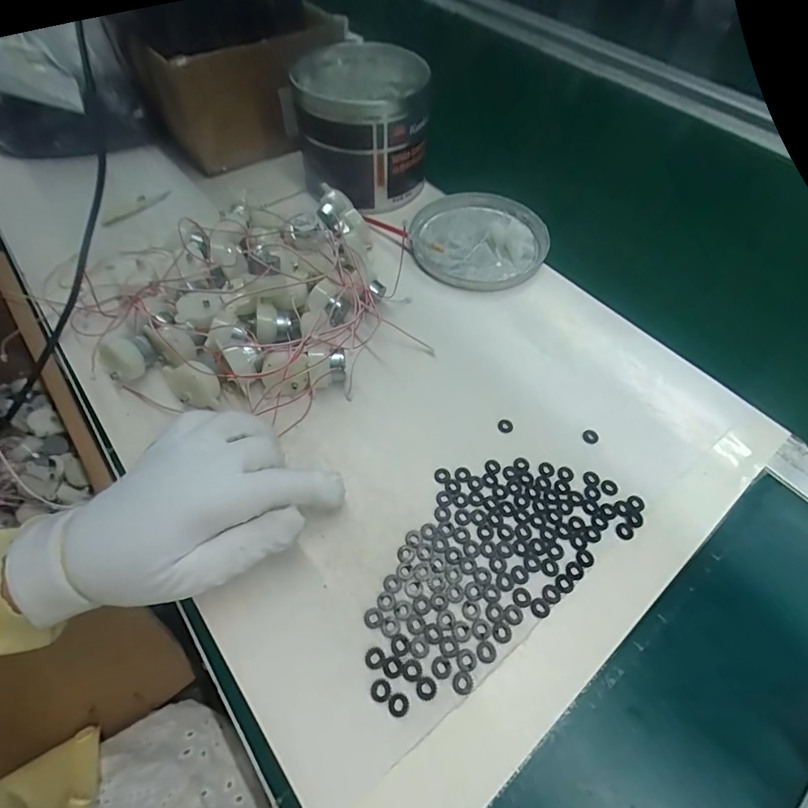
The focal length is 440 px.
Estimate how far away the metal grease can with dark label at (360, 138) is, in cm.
45.8
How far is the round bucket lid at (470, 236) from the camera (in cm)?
42.9
